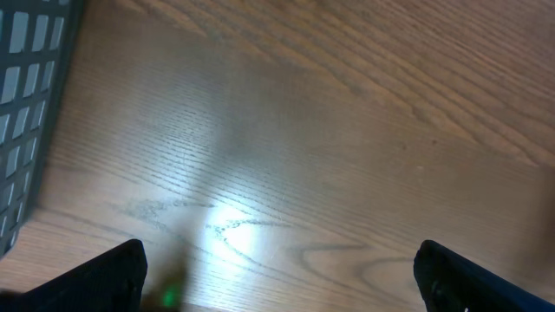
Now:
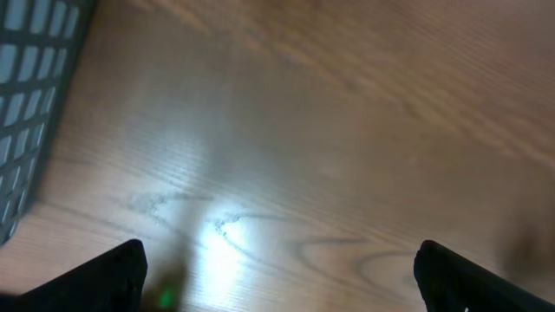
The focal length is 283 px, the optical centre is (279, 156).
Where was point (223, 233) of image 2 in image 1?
[224, 238]
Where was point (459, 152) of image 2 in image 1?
[471, 159]
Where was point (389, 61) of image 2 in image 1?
[400, 64]
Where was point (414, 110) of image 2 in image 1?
[425, 116]
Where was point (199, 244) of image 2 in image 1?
[199, 249]
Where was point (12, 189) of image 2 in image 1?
[8, 204]
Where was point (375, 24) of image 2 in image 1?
[385, 24]
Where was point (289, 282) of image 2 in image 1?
[290, 286]
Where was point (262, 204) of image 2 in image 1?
[263, 210]
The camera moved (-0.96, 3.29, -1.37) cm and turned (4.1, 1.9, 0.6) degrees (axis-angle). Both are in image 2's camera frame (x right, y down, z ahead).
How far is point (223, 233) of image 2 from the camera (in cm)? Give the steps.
Same point in image 1: (224, 238)
Lens distortion: small
Without the rotation = (224, 238) rotated by (-4.1, -1.9, -0.6) degrees = (214, 262)
Parallax in y = 262 − 233 = 29 px
Pixels from centre = 262 − 156 = 106 px
Depth = (focal length × move down − pixels from centre × move ahead) ÷ parallax = (283 × 3.29 − 106 × (-1.37)) ÷ 29 = (931.07 − (-145.22)) ÷ 29 = 1076.29 ÷ 29 = 37.1 cm
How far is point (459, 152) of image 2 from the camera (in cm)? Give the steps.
Same point in image 1: (471, 159)
Lens distortion: small
Without the rotation = (471, 159) rotated by (-4.1, -1.9, -0.6) degrees = (458, 177)
Parallax in y = 177 − 152 = 25 px
Pixels from centre = 177 − 156 = 21 px
Depth = (focal length × move down − pixels from centre × move ahead) ÷ parallax = (283 × 3.29 − 21 × (-1.37)) ÷ 25 = (931.07 − (-28.77)) ÷ 25 = 959.84 ÷ 25 = 38.4 cm
